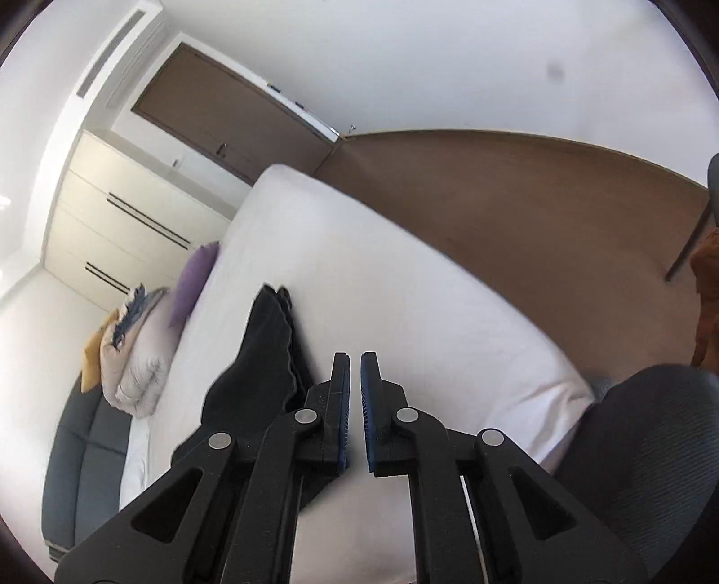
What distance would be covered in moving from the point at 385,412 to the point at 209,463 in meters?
0.057

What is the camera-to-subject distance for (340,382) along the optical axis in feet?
0.335

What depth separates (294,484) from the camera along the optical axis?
0.056 m

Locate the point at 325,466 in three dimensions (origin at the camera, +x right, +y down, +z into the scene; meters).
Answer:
(-0.009, 0.048, 0.067)

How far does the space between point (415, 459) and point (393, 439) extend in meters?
0.011

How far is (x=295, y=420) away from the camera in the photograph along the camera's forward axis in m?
0.077

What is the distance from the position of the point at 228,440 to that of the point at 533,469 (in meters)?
0.085

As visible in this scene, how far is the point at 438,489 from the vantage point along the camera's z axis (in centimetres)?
5.0

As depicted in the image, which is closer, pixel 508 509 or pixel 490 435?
pixel 508 509

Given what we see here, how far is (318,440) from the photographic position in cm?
7.4

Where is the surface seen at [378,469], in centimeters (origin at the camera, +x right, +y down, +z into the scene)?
(0.6, 4.9, 6.7)

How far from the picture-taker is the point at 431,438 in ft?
0.224

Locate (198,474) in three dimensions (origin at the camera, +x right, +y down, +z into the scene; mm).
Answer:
(-43, 48, 55)

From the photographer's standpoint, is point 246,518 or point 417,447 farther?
point 417,447

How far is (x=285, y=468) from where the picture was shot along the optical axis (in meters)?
0.058

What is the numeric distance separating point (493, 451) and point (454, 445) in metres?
0.013

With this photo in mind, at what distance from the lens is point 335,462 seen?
66 mm

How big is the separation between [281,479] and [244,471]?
0.065 ft

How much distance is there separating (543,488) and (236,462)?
0.270ft

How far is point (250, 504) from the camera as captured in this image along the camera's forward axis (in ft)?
0.148
